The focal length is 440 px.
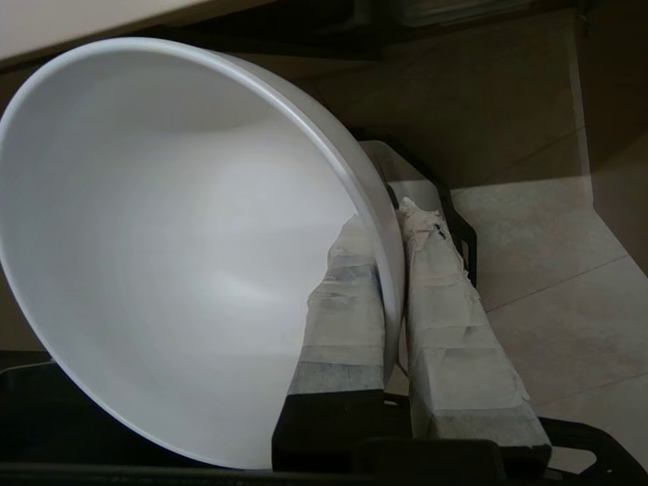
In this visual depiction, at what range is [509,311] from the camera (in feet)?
3.478

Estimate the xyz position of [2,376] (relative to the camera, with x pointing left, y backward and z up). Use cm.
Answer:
(29.5, -41.7, -12.3)

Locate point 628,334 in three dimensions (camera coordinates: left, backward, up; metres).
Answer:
(-0.734, -0.985, -0.221)

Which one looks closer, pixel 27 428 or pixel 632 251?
pixel 27 428

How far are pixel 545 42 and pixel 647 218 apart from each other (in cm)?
43.8

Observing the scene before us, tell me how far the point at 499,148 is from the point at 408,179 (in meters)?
0.257

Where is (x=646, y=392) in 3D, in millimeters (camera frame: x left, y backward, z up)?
(-812, -1022, -376)

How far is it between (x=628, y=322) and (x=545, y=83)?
0.599 metres

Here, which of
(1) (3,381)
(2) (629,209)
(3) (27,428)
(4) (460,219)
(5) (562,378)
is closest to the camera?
(3) (27,428)

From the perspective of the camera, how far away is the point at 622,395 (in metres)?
1.044

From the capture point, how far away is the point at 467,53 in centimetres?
86.5

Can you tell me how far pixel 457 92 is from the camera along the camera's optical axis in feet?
2.951

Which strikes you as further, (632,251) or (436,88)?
(436,88)

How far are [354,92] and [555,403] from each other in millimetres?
957

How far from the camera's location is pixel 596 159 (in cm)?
79.6

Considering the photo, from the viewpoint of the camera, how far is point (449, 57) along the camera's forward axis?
2.881 ft

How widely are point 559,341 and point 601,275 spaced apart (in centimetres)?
20.2

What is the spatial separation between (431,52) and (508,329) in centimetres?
69.2

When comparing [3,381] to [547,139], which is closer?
[3,381]

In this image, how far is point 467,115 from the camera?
91.3 cm

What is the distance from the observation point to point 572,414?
1.107 m

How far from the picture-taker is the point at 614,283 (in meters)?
0.952

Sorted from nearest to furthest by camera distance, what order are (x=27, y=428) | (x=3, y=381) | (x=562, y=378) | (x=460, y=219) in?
(x=27, y=428) < (x=3, y=381) < (x=460, y=219) < (x=562, y=378)
